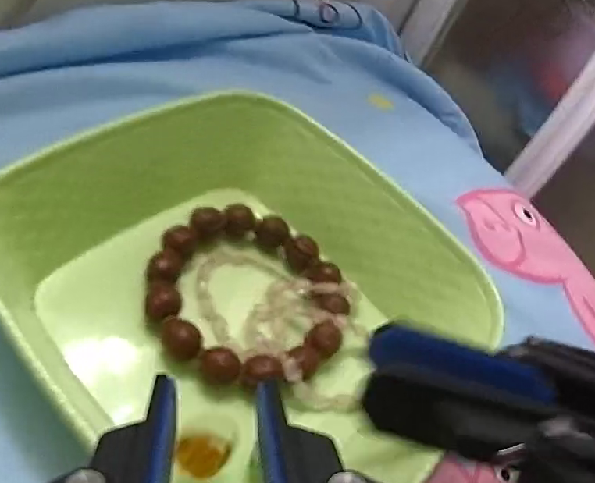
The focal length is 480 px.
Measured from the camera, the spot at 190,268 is 0.211 meters away.
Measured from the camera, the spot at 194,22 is 0.321 meters away.
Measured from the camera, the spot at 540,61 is 0.465 meters away.
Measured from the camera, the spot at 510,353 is 0.137 meters away.
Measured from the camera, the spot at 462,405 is 0.105 meters away.
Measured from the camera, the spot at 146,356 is 0.178 meters away.
